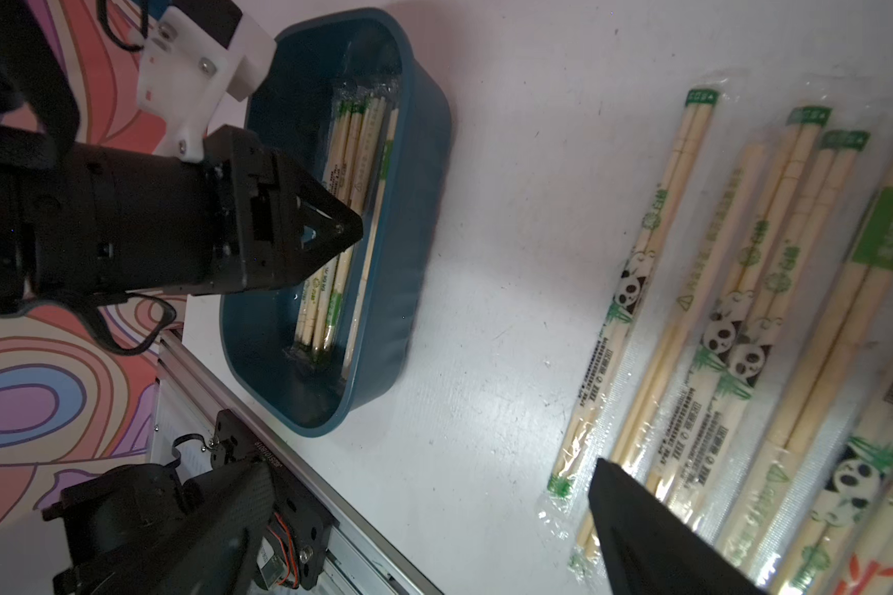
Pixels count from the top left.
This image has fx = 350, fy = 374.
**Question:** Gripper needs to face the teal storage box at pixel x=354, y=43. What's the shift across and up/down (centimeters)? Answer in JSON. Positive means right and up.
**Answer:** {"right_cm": -5.9, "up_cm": 12.0}

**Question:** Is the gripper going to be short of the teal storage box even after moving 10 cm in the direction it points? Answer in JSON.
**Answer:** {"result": true}

